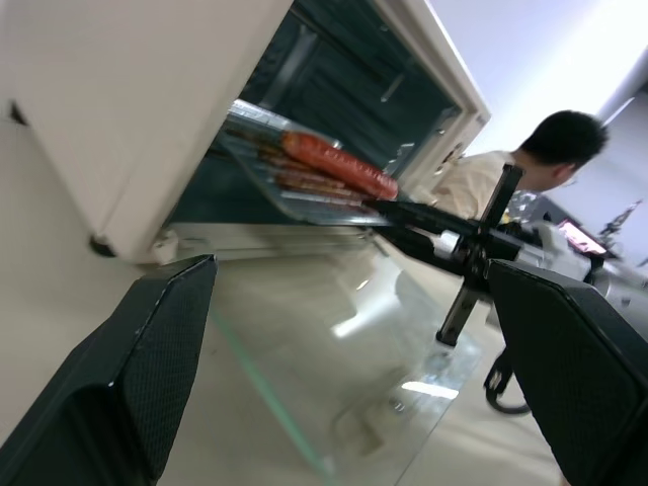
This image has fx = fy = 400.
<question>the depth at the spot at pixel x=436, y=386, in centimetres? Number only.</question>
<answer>29</answer>
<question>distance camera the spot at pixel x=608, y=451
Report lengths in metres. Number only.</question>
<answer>0.06</answer>
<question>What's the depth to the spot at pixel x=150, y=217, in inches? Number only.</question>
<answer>7</answer>
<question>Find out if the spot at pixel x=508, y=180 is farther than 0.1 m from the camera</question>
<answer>yes</answer>
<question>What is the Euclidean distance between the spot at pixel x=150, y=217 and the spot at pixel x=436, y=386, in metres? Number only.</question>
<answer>0.23</answer>
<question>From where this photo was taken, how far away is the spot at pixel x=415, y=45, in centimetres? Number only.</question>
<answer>27</answer>
